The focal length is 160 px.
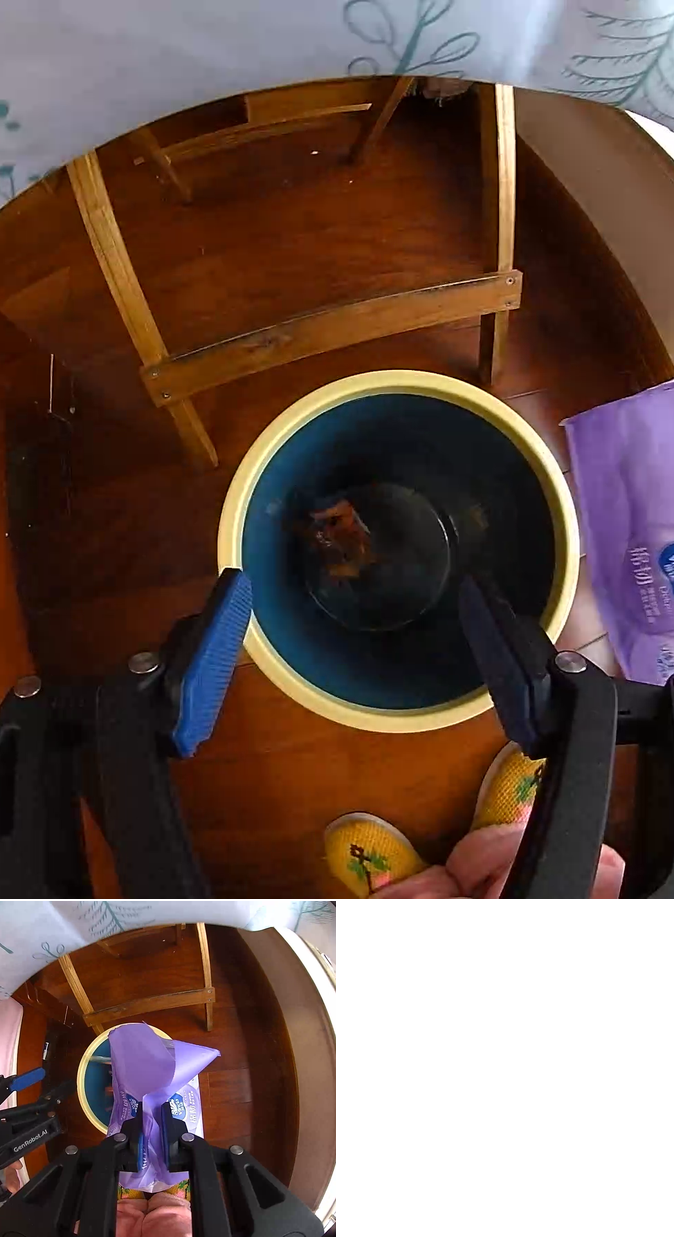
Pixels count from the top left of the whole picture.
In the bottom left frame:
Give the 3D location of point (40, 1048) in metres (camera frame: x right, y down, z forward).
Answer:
(-0.455, -0.068, 0.436)

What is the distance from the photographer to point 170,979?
0.603 m

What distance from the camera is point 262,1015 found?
0.525 m

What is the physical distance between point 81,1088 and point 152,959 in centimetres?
65.8

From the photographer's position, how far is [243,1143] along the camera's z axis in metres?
0.463

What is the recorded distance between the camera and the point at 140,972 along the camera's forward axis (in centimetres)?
62.2

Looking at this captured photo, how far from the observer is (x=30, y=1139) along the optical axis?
8.5cm

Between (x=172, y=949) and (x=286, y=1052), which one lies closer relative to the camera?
(x=286, y=1052)

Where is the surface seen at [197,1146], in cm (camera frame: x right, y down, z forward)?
(1.4, 3.5, 6.4)

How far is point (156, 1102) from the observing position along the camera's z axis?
3.96 inches

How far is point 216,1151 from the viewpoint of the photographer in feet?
0.215

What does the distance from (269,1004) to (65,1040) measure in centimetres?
88.6

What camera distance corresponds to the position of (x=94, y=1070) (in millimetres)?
331

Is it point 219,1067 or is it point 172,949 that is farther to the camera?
point 172,949

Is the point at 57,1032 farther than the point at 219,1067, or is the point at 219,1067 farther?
the point at 57,1032

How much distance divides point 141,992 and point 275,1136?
0.779 m

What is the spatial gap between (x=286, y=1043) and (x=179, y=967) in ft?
1.782
